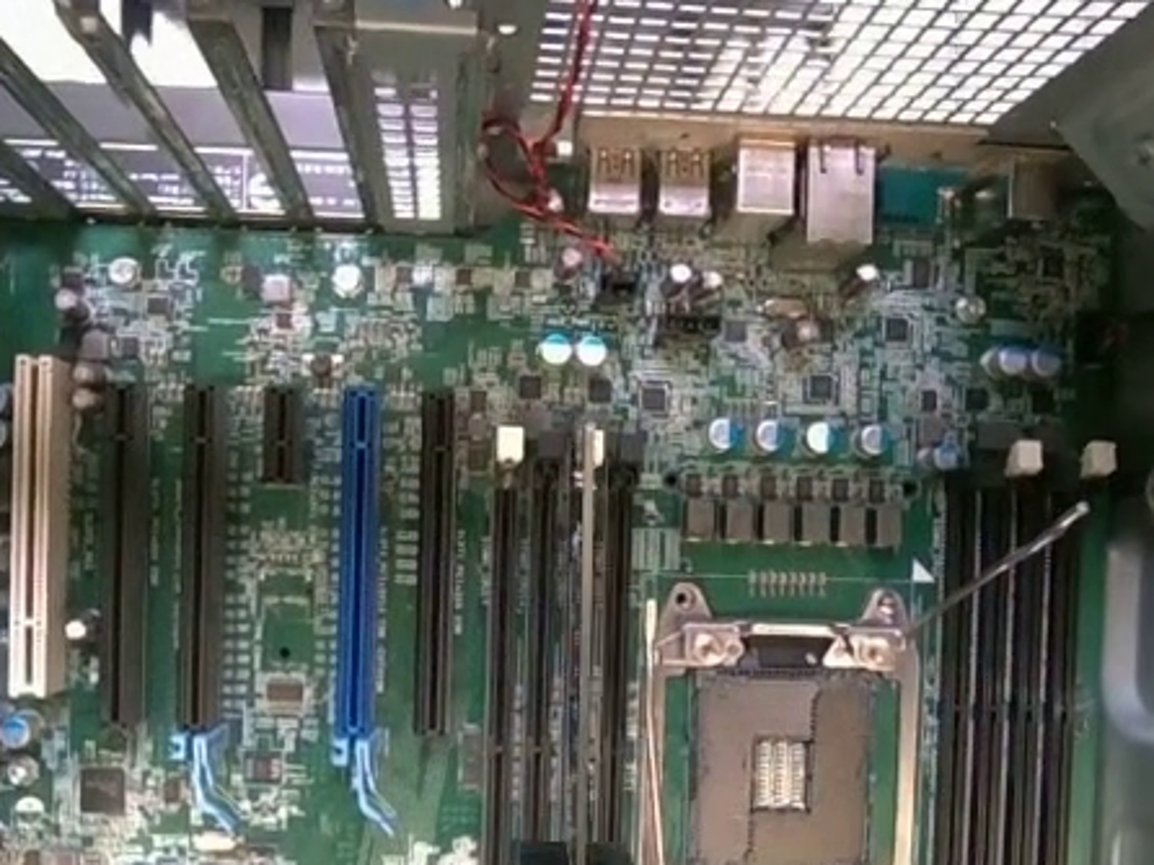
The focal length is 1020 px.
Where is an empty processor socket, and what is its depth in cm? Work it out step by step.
Location: (777, 770)
Opposite edges: (694, 776), (867, 781)
Apparent size = √((867 - 694)² + (781 - 776)²) = 173 px
Actual size ≈ 4.8 cm
Depth = focal length × actual size / apparent size = 1020 × 4.8 / 173 = 28.3 cm
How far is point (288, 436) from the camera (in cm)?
26.2
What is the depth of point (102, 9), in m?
0.163
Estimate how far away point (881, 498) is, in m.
0.279
